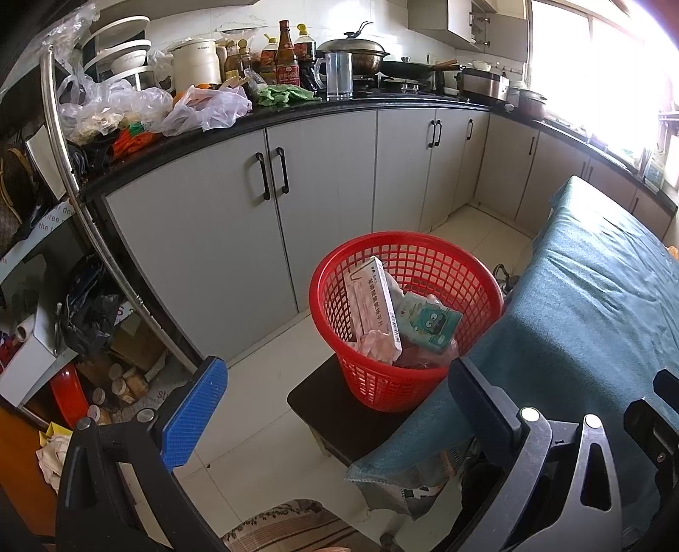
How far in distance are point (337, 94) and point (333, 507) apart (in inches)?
48.21

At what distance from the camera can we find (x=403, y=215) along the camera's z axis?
1146 mm

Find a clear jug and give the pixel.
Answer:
(340,74)

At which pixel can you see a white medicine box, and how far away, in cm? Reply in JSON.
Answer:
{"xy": [376, 304], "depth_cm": 27.4}

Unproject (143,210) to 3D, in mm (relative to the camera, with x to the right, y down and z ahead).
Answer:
(-405, -151, 419)

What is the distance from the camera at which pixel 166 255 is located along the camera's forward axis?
512 mm

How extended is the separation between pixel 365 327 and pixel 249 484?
716 millimetres

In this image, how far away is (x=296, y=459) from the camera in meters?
0.66

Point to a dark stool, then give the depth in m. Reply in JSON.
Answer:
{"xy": [331, 408], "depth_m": 0.342}

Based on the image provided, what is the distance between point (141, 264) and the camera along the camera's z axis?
473 mm

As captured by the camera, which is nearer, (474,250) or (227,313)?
(227,313)

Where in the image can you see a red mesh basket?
(446, 272)

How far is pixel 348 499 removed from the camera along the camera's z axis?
56.6 cm

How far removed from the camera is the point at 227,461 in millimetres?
636

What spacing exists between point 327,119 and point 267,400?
88.8 cm

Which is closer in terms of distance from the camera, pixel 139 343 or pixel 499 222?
pixel 139 343

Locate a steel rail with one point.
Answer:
(66, 170)

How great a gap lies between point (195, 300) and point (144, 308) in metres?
0.15

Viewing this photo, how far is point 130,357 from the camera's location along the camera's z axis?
0.68m

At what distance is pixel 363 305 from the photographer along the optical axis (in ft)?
0.94

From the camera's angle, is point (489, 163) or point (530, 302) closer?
point (530, 302)

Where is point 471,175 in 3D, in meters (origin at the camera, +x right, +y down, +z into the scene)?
(0.883, -0.708, 1.455)

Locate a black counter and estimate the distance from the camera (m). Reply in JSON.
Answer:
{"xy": [297, 115], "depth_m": 0.541}
